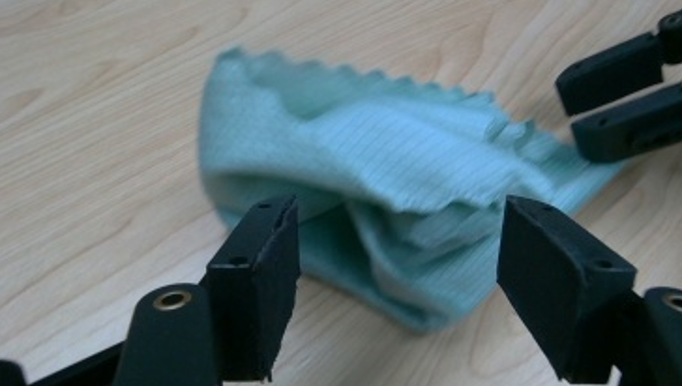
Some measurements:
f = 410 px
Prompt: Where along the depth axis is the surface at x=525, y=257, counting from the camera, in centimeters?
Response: 8.5 cm

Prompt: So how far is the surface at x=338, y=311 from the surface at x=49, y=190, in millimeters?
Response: 128 mm

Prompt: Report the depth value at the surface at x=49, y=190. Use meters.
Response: 0.171 m

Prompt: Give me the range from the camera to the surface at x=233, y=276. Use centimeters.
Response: 7.1 cm

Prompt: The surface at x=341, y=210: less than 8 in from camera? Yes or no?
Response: yes

